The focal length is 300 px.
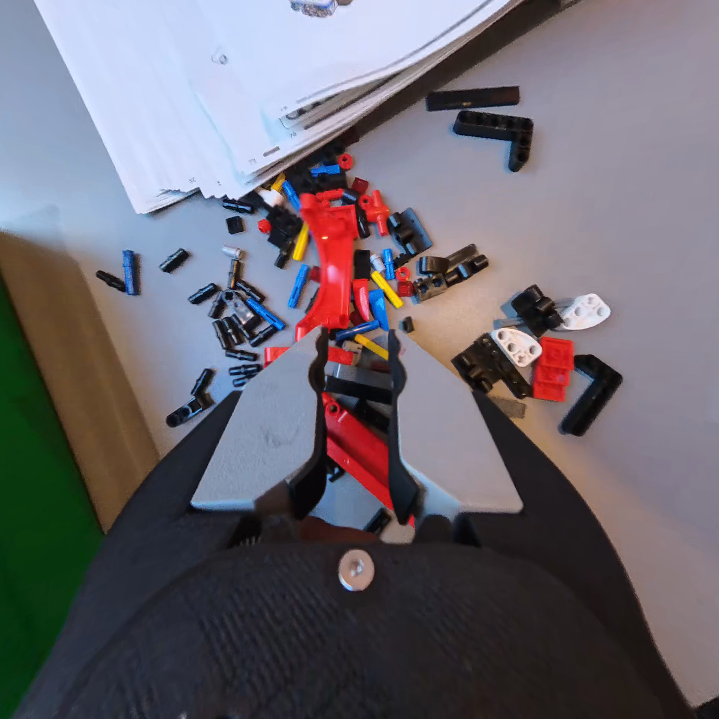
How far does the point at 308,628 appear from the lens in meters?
0.044

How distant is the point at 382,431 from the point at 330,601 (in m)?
0.120

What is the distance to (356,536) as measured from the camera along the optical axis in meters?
0.166

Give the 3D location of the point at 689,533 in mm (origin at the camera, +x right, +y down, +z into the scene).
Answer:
(179, 94, 163)

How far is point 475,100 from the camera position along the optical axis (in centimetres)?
16.0

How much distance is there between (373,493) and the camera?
16.0 cm

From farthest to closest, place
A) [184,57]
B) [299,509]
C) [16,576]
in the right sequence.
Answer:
[184,57], [16,576], [299,509]

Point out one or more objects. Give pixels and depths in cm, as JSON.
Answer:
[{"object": "tabletop", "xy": [583, 233], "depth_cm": 16.3}, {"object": "instruction booklet", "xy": [233, 78], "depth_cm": 15.4}]

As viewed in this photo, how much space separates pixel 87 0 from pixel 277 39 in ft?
0.367

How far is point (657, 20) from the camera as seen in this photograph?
0.160 meters

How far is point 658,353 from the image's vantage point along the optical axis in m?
0.163

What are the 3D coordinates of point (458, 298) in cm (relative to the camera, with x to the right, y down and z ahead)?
(5.4, -3.3, 16.6)

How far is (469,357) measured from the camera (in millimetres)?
161

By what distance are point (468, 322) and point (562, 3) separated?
0.575ft

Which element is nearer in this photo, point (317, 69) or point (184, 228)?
point (317, 69)

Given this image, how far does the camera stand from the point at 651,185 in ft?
0.531

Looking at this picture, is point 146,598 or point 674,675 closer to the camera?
point 146,598

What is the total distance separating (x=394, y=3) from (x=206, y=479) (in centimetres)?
21.2
